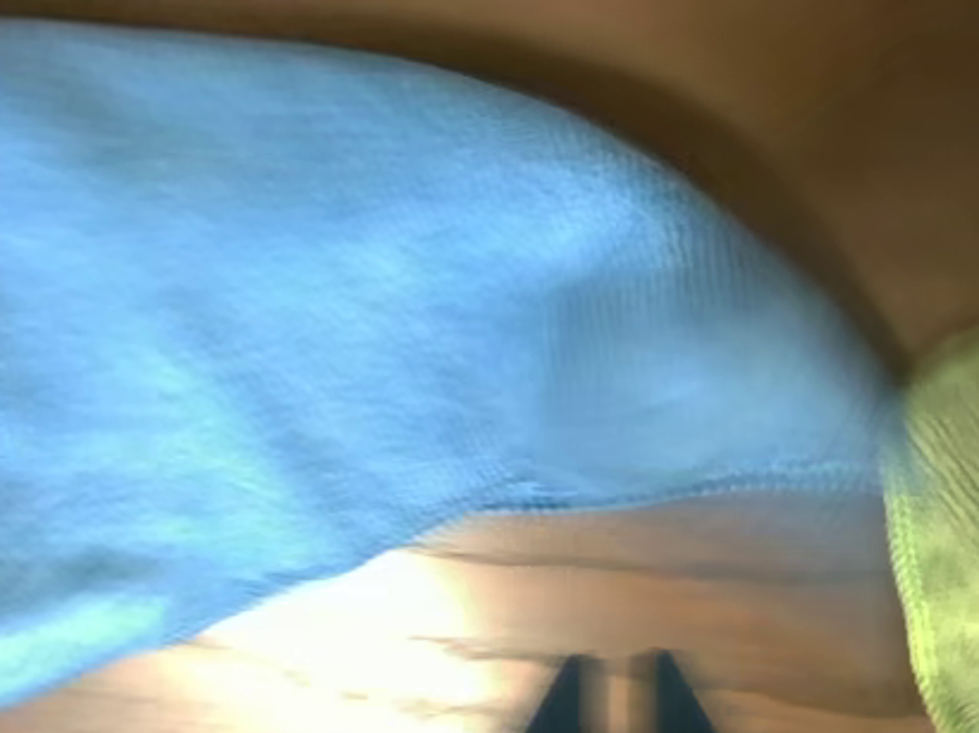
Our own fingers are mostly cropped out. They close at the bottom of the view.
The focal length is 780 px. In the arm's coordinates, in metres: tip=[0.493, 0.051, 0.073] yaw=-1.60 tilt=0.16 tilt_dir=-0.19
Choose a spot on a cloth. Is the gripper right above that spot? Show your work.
Cloth: pixel (294, 306)
Spot straight below the gripper: (601, 490)
Offset right in the picture: about -0.060 m
Offset up in the picture: about 0.040 m
Picture right, in the arm's axes = (cos(yaw), sin(yaw)) = (cos(-1.60), sin(-1.60)) = (-0.029, -1.000)
Picture up, in the arm's axes = (-sin(yaw), cos(yaw)) = (1.000, -0.029)
Move = offset right * picture right + offset up * picture up = -0.060 * (-0.029, -1.000) + 0.040 * (1.000, -0.029) = (0.042, 0.059) m
Goal = tip + move = (0.493, 0.051) + (0.042, 0.059) = (0.535, 0.110) m
Length of the move = sqrt(0.042^2 + 0.059^2) = 0.072 m
Lined up (within 0.02 m)? 0.072 >= 0.02, so no
